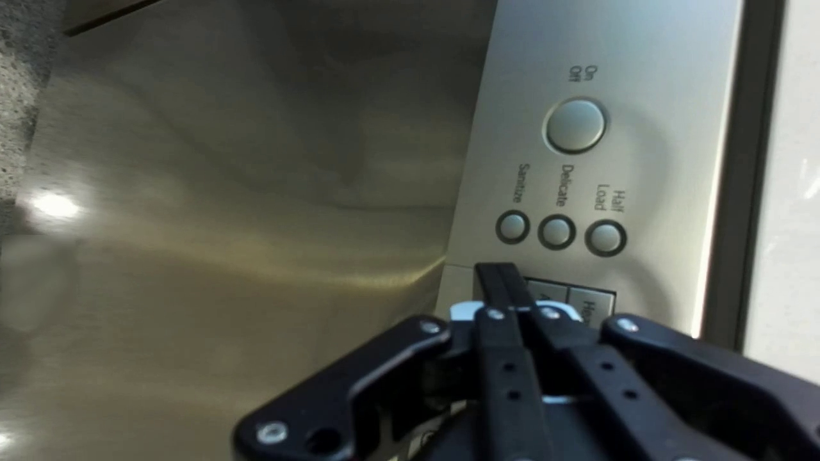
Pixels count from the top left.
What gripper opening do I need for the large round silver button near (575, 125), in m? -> It's about 0.021 metres across.
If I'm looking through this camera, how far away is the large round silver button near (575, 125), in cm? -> About 17.9 centimetres.
